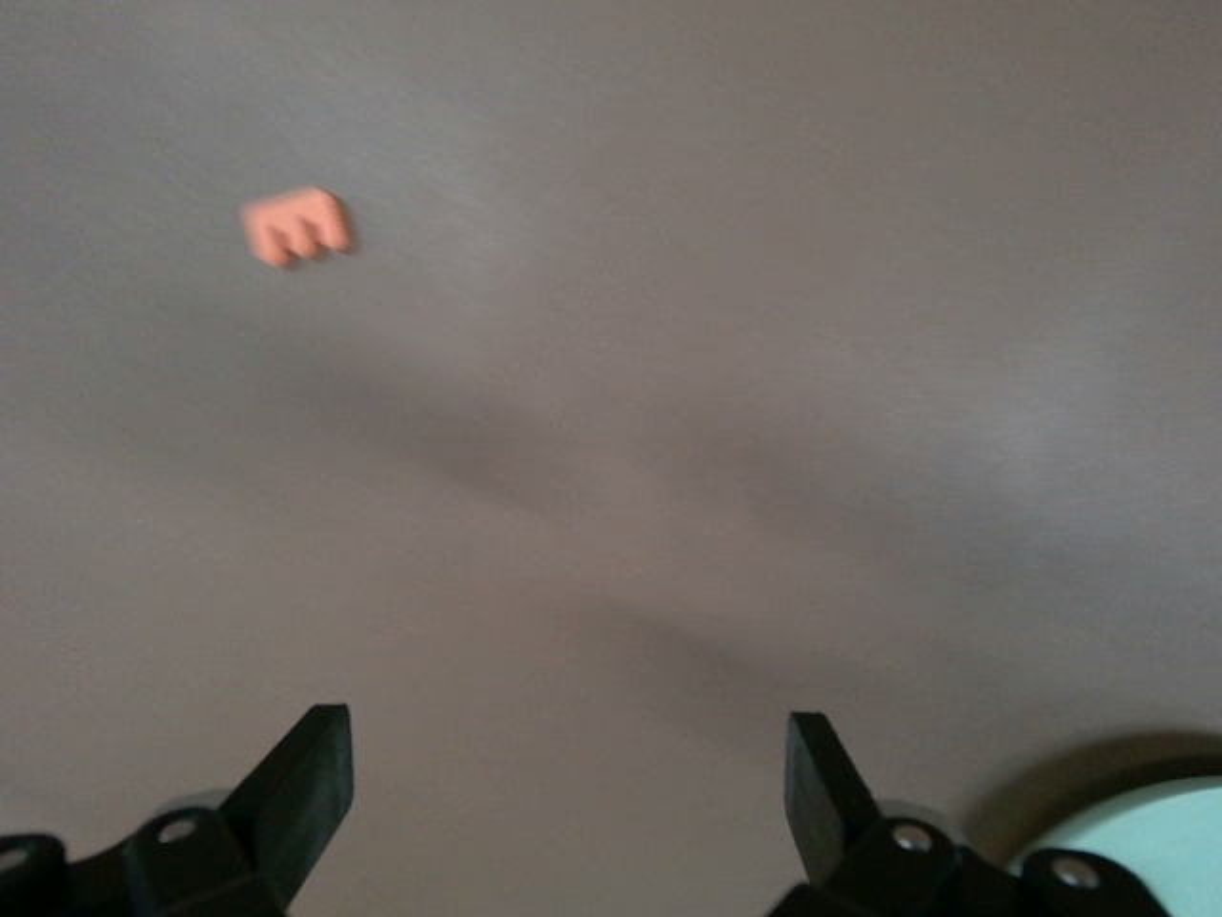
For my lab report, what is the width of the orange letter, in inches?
0.9 inches
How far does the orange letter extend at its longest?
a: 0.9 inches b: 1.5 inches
b
